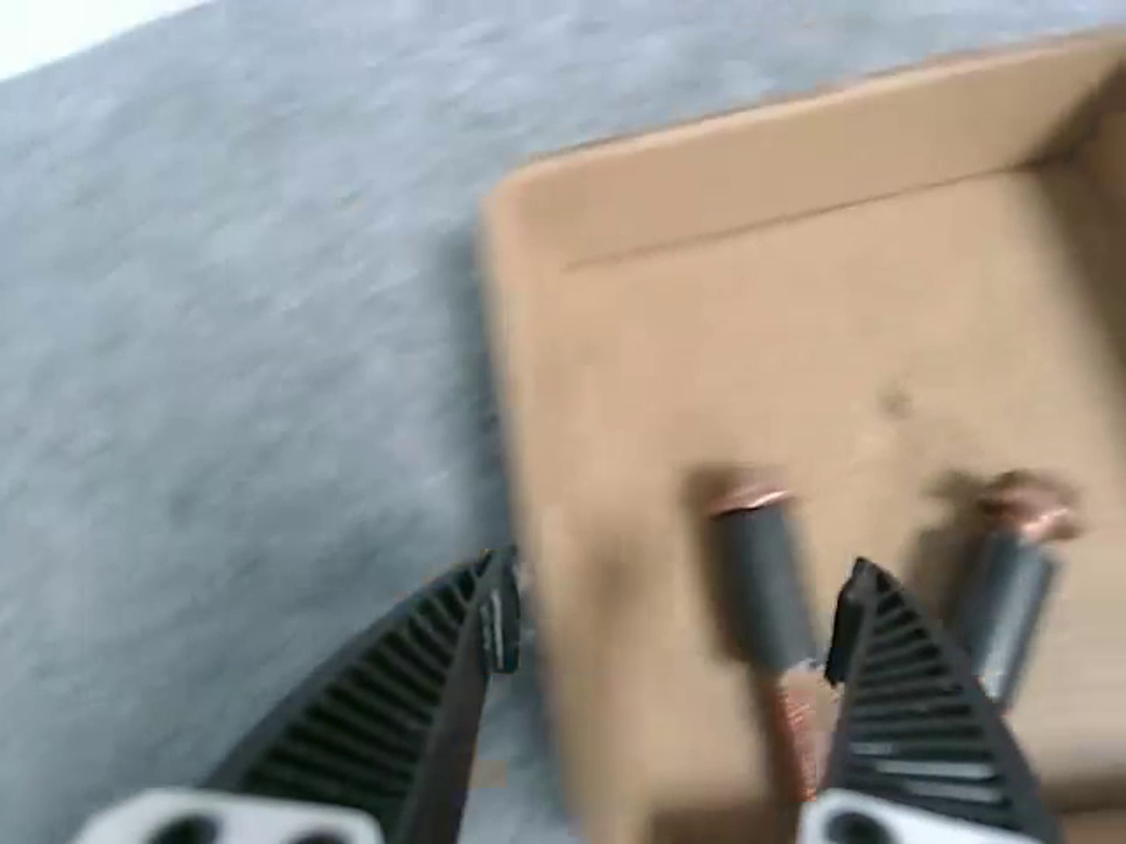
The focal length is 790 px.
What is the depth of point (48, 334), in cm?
25.1
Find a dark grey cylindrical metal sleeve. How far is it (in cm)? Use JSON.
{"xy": [1007, 589], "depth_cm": 15.8}
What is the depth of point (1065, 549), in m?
0.174
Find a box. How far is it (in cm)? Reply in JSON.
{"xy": [857, 285], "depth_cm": 20.3}
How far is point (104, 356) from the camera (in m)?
0.243
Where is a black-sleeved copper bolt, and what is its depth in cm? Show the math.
Position in the image: (767, 607)
Edges: (738, 642), (812, 627)
Size in the image = √((812 − 738)² + (642 − 627)²) = 76 px
True size ≈ 1.7 cm
Distance from the camera = focal length × true size / size in the image = 790 × 1.7 / 76 = 17.7 cm
